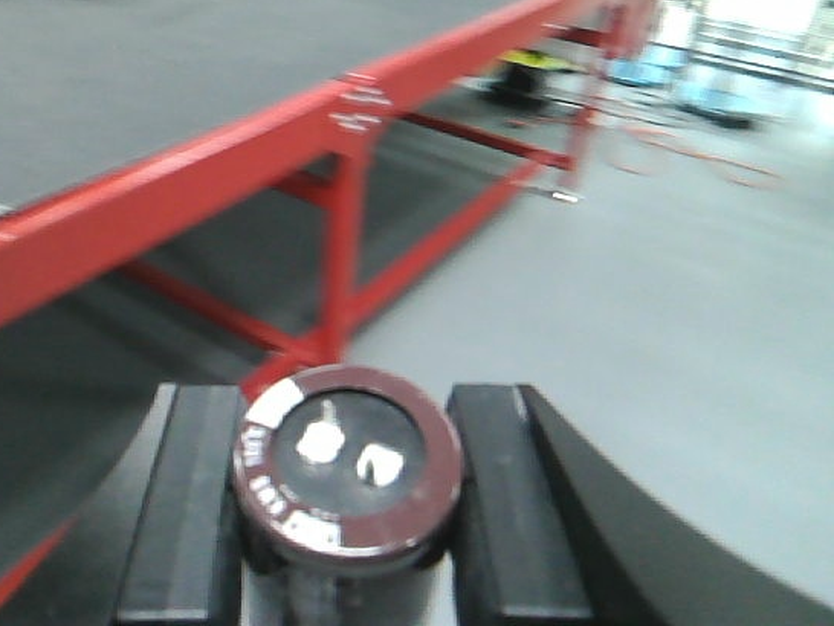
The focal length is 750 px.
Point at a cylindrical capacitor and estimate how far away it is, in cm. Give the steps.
Position in the image: (347, 457)
Edge pixels: (237, 496), (457, 496)
Size in the image = 457 − 237 = 220 px
Actual size ≈ 2.8 cm
Distance = focal length × actual size ÷ size in the image = 750 × 2.8 ÷ 220 = 9.5 cm
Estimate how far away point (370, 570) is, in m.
0.091
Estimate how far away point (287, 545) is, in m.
0.092
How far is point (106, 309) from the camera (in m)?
1.909
